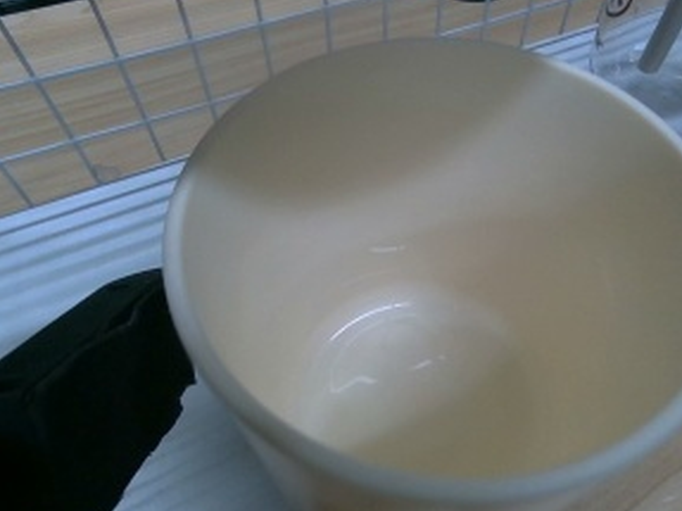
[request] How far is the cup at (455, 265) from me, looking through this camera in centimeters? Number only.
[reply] 13.1
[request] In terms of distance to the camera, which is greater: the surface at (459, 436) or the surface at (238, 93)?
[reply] surface at (238, 93)
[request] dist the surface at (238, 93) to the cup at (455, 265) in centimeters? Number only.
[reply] 16.6
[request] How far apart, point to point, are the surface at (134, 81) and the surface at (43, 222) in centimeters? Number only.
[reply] 10.3
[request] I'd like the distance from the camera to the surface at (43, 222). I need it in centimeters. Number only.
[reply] 19.7
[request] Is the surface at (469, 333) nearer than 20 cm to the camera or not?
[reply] yes
